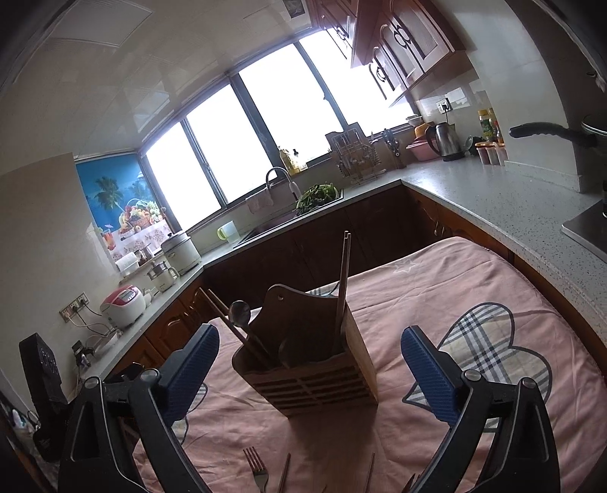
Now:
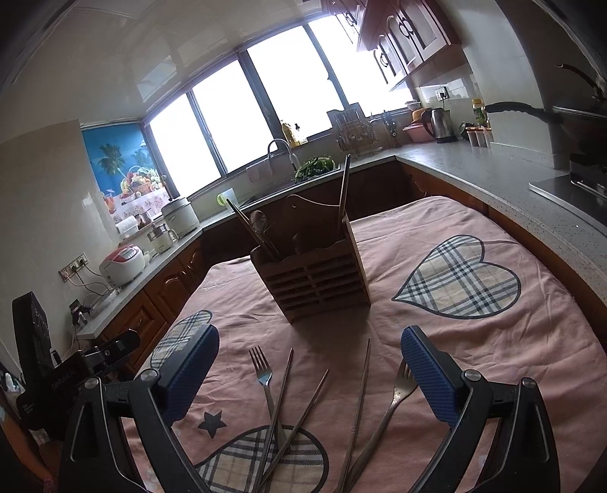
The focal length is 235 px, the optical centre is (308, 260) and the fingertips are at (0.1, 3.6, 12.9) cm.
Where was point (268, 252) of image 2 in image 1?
[254, 352]
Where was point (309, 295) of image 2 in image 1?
[304, 400]
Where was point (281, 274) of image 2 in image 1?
[270, 382]
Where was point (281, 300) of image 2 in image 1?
[273, 402]
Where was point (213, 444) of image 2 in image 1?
out of view
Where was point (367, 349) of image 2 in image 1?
[370, 466]
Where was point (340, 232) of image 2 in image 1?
[338, 342]
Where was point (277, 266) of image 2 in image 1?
[264, 376]
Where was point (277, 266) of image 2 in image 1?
[264, 375]
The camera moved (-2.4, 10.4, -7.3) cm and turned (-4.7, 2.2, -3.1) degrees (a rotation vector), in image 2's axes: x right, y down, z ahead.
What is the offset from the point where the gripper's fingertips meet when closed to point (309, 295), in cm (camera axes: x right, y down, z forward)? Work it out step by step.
In image 1: (304, 400)
Lens distortion: too large to triangulate
Estimated depth ≈ 35.2 cm
Right of the camera ≈ 0.1 cm
Down from the camera ≈ 5.4 cm
From the fingertips = (right, down, depth) - fingertips = (0.1, 5.4, 35.2) - (0.1, 3.6, 12.9) = (0.0, 1.8, 22.3) cm
Would closing now pinch that exact spot? no
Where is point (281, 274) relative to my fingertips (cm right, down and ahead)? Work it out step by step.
In image 1: (270, 382)
Lens distortion: too large to triangulate
Estimated depth ≈ 33.7 cm
Right of the camera = (x - centre x) · depth / focal length = (281 - 308) · 33.7 / 235 = -3.9 cm
Down from the camera = (y - centre y) · depth / focal length = (274 - 260) · 33.7 / 235 = 2.0 cm
From the fingertips = (right, down, depth) - fingertips = (-3.9, 2.0, 33.7) - (0.1, 3.6, 12.9) = (-4.0, -1.6, 20.8) cm
Would closing now pinch that exact spot? no
